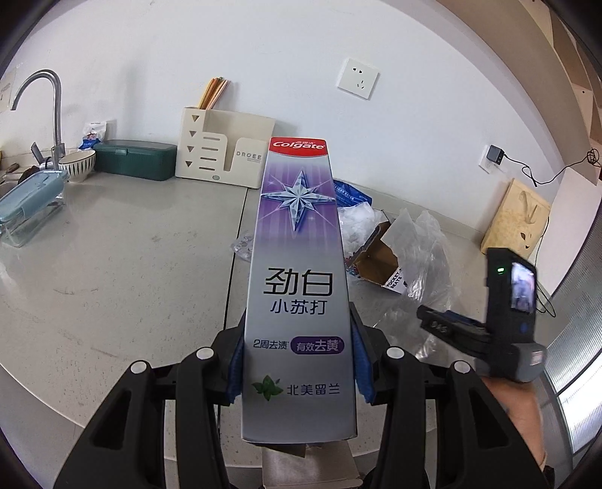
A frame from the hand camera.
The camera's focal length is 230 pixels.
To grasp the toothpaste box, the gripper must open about 1.8 inches.
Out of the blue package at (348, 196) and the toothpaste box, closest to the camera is the toothpaste box.
